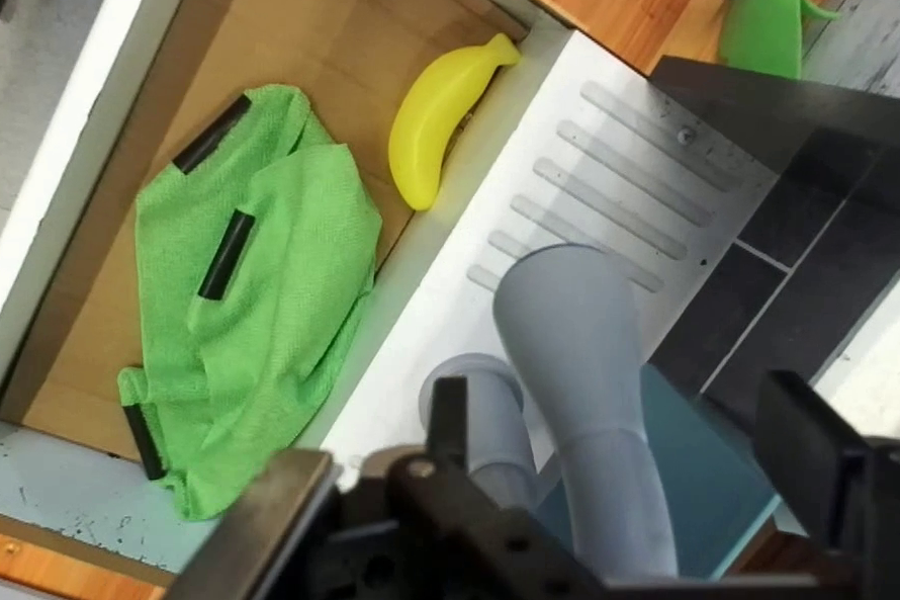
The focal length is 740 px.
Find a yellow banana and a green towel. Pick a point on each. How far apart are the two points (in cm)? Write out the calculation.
Yellow banana: at (436, 120), depth ≈ 37.8 cm
Green towel: at (274, 273), depth ≈ 37.6 cm
Gap across the image ≈ 11.3 cm
Depth gap = 37.8 − 37.6 = 0.2 cm
Straight-line distance = √(gap across the image² + depth gap²) = √(11.3² + 0.2²) = 11.3 cm
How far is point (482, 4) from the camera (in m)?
0.373
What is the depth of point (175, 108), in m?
0.368
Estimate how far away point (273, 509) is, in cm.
10.8
